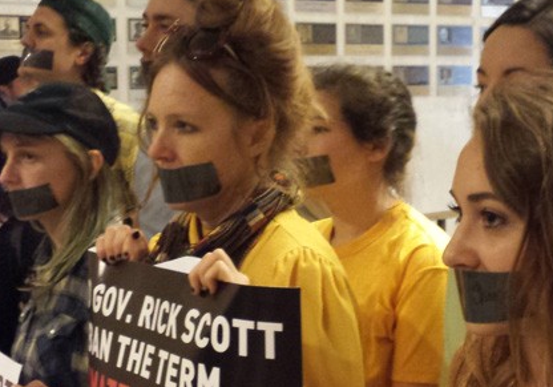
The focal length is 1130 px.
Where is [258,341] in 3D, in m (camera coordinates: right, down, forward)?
(-0.03, 0.21, 1.57)

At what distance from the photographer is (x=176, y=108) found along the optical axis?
187cm

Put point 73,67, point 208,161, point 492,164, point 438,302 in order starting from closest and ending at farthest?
point 492,164, point 208,161, point 438,302, point 73,67

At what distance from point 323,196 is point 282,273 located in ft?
2.80

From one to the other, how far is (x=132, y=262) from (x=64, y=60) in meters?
2.06

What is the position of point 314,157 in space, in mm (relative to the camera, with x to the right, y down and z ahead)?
(87, -83, 2599)

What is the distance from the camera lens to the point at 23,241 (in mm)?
2792

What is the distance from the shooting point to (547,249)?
1265 mm

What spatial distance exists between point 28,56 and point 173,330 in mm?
2261

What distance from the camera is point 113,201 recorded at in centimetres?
247

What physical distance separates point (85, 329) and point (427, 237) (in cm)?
75

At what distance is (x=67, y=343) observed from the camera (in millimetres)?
2235

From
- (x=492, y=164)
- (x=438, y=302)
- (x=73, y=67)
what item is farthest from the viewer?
(x=73, y=67)

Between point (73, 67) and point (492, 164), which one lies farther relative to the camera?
point (73, 67)

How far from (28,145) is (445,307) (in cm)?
98

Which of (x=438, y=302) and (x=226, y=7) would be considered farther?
(x=438, y=302)

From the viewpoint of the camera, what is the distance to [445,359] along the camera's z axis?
2010 mm

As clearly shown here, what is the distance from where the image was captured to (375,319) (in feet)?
7.53

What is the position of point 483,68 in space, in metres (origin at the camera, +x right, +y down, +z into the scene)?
(0.36, -0.22, 1.99)

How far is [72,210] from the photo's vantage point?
7.94 ft

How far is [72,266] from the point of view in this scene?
2327 millimetres

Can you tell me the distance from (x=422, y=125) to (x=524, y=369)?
3.36 m

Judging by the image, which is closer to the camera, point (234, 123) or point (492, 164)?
point (492, 164)
